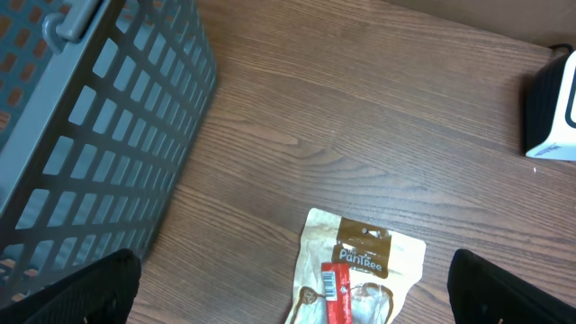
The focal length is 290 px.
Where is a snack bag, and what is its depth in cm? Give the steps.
Location: (361, 260)
Edges: (296, 265), (411, 286)
Apparent size = √((411 - 296)² + (286 - 265)²) = 117 px
True size ≈ 14.6 cm
Distance = focal length · true size / apparent size = 290 · 14.6 / 117 = 36.2 cm
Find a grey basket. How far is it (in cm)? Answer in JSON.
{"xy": [96, 148], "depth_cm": 21.6}
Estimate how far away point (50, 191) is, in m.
0.187
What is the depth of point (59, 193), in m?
0.195
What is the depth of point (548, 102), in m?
0.348
